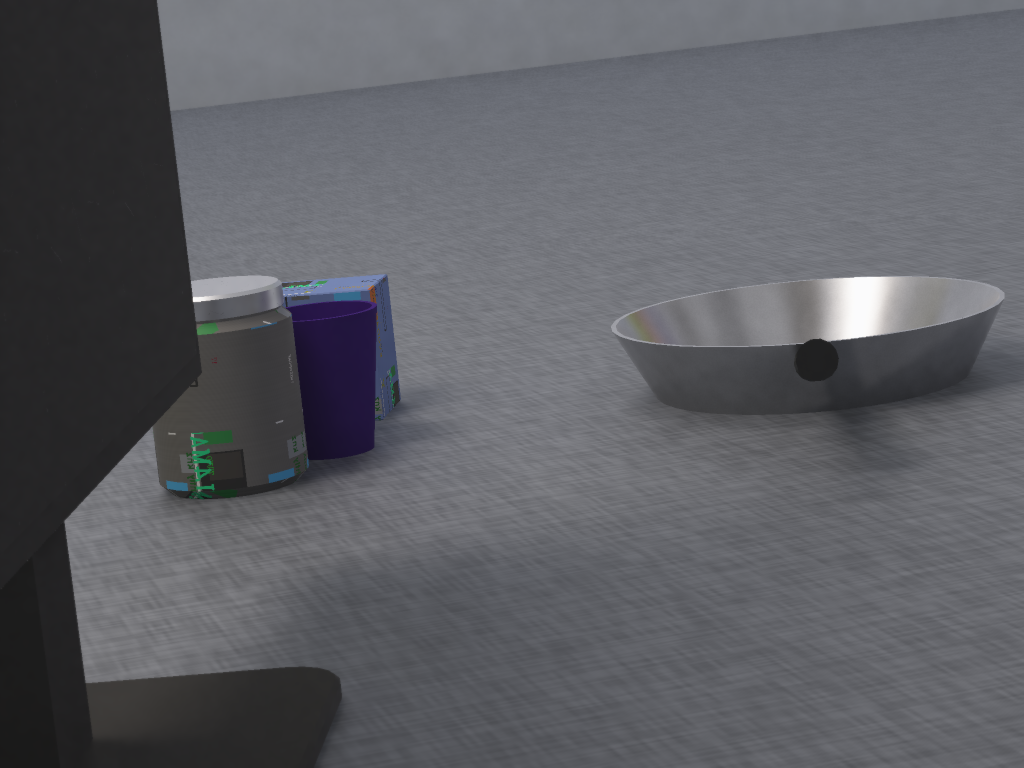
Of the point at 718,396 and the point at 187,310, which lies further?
the point at 718,396

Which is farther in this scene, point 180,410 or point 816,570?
point 180,410

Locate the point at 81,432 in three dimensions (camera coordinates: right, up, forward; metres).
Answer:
(-0.165, -0.019, 1.080)

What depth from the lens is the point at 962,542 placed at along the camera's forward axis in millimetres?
1304

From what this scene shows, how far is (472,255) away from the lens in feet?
8.096

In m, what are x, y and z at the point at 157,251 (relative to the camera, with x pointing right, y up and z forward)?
(-0.158, 0.059, 1.257)

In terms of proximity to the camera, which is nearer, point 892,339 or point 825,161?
point 892,339

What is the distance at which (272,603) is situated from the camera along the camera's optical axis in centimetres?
132.1

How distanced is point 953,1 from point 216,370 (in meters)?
3.607

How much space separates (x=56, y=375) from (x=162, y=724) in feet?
0.501

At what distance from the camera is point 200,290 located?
1.571 metres

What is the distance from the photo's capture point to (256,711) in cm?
111.2

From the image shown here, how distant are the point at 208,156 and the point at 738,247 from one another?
4.867ft

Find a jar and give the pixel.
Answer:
(236, 397)

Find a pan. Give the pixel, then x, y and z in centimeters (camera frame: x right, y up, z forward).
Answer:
(803, 320), at (18.9, 4.1, 182.8)

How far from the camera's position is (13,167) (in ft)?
3.315

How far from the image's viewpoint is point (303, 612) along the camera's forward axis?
1.299 metres

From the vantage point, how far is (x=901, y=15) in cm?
494.0

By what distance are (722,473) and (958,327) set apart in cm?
21.7
